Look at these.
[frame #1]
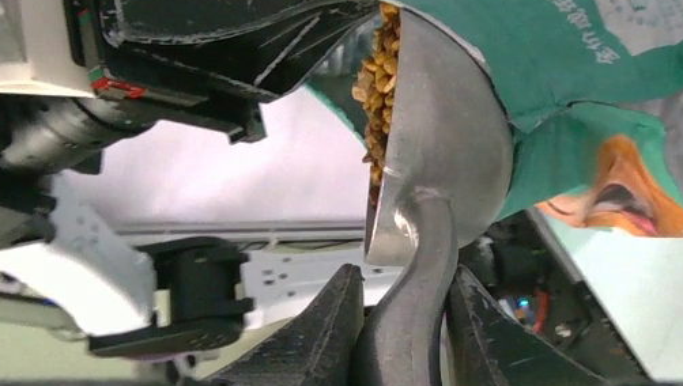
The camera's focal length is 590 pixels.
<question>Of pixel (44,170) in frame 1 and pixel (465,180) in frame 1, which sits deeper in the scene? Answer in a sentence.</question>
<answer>Pixel (44,170) in frame 1 is further away.</answer>
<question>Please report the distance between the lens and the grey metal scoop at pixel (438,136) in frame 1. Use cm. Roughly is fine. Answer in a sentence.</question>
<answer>It's 16 centimeters away.</answer>
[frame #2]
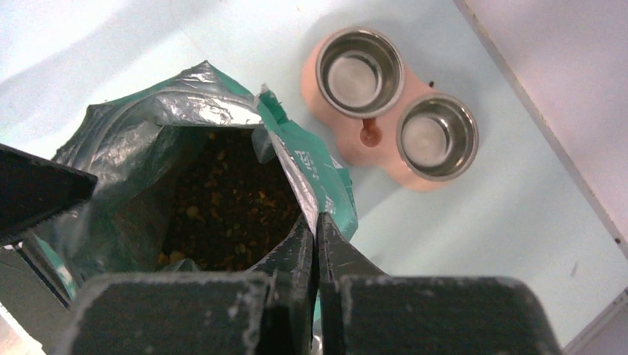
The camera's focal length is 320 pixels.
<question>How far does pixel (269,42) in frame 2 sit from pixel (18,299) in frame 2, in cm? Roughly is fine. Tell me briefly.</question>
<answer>Best guess: 51 centimeters.</answer>
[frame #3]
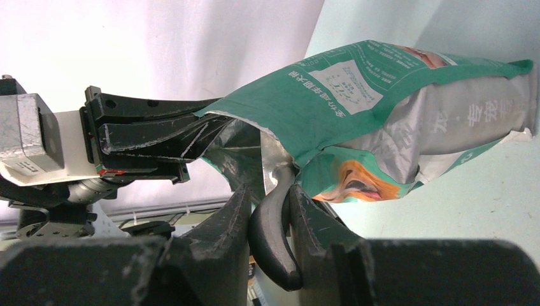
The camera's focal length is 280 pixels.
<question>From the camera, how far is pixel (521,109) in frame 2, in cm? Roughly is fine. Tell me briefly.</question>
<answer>Approximately 56 centimeters.</answer>
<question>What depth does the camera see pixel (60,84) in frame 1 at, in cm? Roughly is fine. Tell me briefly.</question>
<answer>23 centimeters.</answer>
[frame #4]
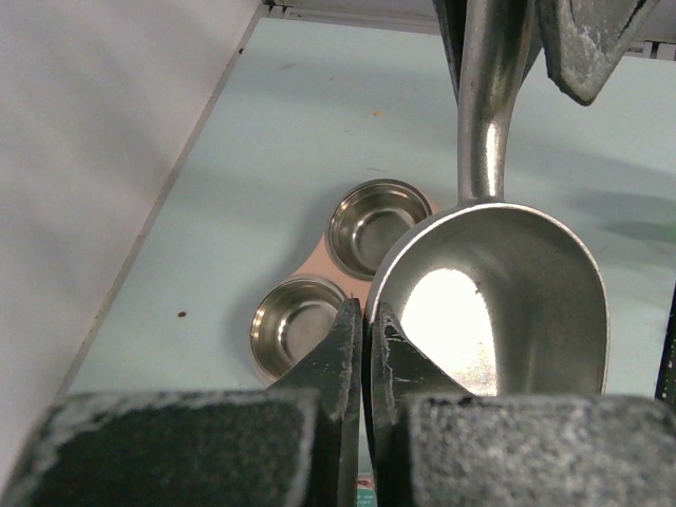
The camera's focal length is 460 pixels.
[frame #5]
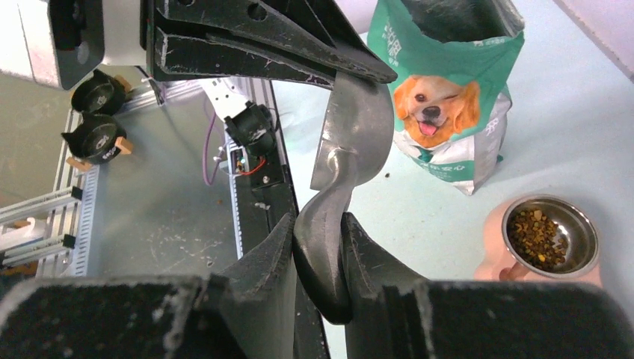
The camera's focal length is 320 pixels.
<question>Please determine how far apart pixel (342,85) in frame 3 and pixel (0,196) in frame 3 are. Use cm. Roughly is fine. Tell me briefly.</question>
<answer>Best guess: 33 centimeters.</answer>
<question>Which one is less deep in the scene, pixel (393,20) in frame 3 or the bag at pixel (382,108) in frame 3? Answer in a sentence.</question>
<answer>The bag at pixel (382,108) in frame 3 sits closer.</answer>
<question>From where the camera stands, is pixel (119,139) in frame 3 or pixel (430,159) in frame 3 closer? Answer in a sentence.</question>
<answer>Pixel (119,139) in frame 3 sits closer.</answer>
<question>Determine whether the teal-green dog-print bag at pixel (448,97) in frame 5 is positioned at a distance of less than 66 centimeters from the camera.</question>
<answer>Yes.</answer>
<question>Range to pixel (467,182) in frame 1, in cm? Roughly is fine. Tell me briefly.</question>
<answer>Depth: 16 centimeters.</answer>
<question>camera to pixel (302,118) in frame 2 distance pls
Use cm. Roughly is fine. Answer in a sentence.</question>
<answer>I'd estimate 50 centimeters.</answer>
